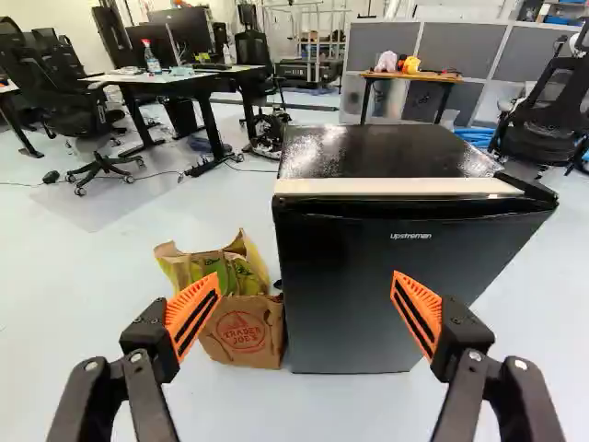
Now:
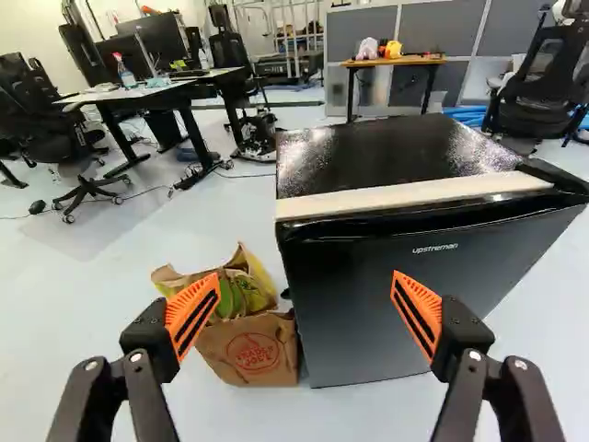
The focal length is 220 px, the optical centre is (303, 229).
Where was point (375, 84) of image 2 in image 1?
[391, 96]
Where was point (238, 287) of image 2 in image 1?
[234, 271]
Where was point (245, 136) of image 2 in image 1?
[258, 132]
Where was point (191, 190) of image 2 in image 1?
[201, 178]
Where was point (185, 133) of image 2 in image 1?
[201, 124]
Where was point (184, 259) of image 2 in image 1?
[186, 240]
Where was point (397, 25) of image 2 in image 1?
[417, 42]
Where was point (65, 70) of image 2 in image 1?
[93, 50]
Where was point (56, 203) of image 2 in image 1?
[70, 175]
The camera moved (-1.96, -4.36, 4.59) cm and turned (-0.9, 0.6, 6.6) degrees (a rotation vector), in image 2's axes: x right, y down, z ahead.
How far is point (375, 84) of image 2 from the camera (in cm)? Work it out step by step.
Same point in image 1: (391, 96)
Lens distortion: small
Corrected for the turn = (391, 96) rotated by (0.9, -0.6, -6.6) degrees = (373, 83)
Parallax in x = 373 - 375 = -2 px, too small to triangulate
Estimated depth: about 271.1 cm
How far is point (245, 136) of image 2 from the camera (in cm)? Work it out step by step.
Same point in image 1: (258, 132)
Lens distortion: small
Corrected for the turn = (258, 132) rotated by (0.9, -0.6, -6.6) degrees = (244, 134)
Parallax in y = 134 - 136 = -2 px, too small to triangulate
Estimated depth: about 258.6 cm
